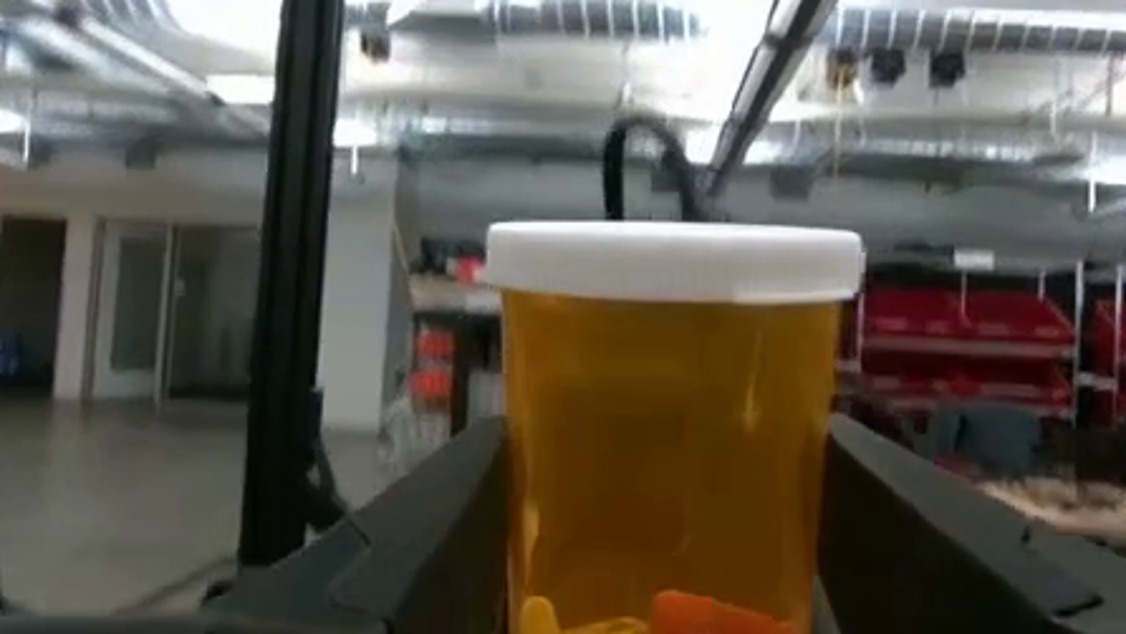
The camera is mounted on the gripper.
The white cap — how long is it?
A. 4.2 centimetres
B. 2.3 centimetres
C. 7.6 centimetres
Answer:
A
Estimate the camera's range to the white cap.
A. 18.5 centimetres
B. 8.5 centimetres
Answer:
B
